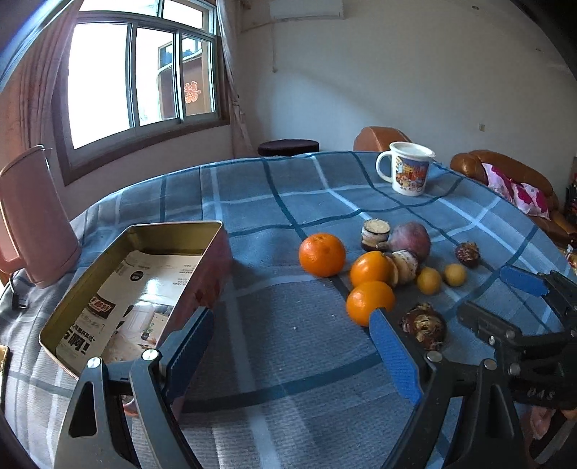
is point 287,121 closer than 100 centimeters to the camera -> no
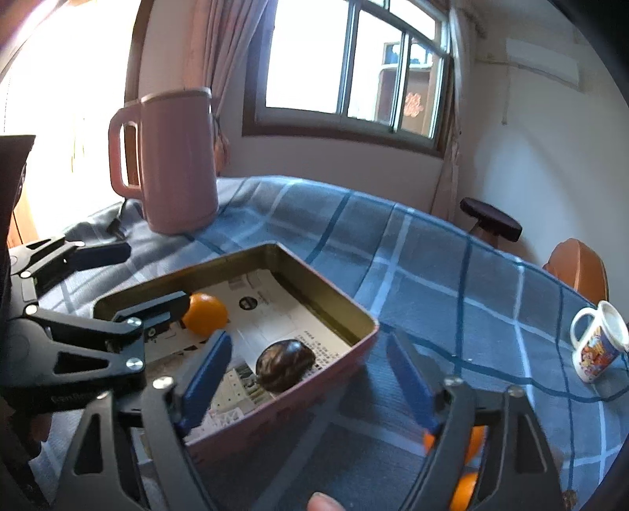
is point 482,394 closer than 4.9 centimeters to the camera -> no
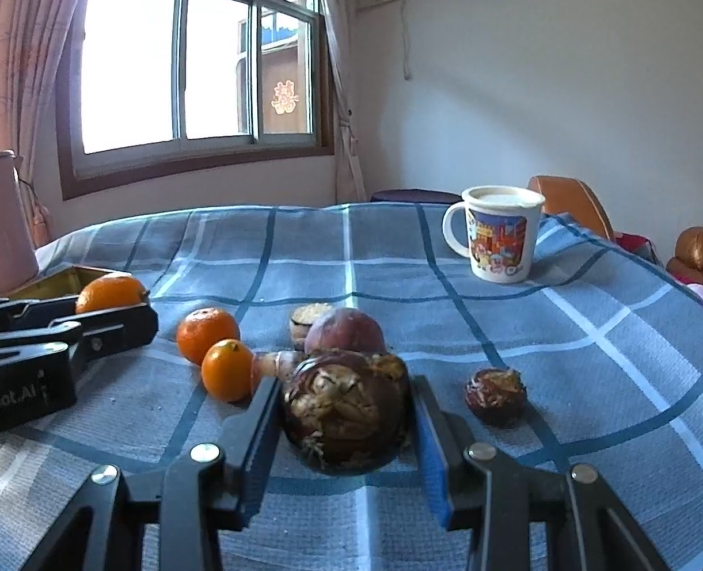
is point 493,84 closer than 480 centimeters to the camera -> yes
